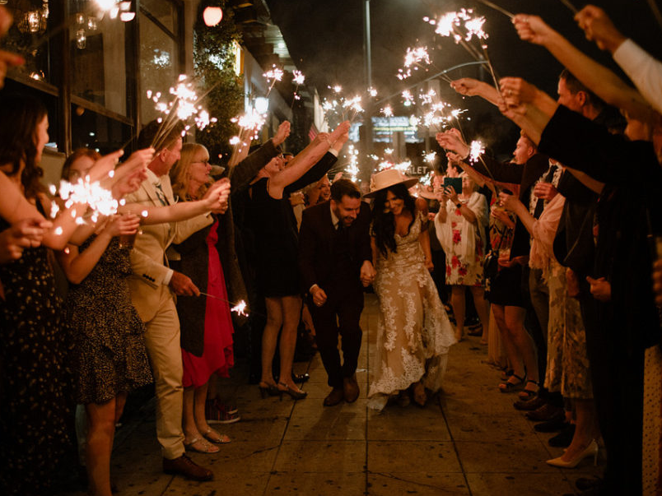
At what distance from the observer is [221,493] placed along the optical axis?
4.16 metres

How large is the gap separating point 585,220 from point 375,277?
118 inches

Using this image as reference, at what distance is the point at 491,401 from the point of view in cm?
614

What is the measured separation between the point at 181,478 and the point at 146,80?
661cm

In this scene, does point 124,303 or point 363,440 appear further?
point 363,440

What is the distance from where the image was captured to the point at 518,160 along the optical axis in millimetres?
5935

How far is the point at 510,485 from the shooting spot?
13.7 feet

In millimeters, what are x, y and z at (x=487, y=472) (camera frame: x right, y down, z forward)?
(1179, 1697, 4398)

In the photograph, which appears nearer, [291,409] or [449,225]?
[291,409]

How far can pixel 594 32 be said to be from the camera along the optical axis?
239 centimetres

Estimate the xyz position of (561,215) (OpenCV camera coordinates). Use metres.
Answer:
(1.71, -0.24, 4.26)

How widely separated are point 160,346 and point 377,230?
2.96 m

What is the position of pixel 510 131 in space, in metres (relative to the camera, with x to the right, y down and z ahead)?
(8.94, -5.84, 28.76)

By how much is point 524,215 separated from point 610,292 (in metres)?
1.41

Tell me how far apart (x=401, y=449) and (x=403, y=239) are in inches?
89.7

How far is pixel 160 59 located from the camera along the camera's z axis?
966 centimetres

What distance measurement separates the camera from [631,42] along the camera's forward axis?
2.36 metres

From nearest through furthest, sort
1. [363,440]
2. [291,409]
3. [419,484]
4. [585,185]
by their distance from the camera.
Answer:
[585,185], [419,484], [363,440], [291,409]

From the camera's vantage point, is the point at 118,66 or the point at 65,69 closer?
the point at 65,69

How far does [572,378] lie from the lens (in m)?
4.42

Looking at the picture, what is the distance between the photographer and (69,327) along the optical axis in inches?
132

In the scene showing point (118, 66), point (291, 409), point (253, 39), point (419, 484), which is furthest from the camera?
point (253, 39)

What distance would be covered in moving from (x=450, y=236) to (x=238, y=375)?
12.8ft
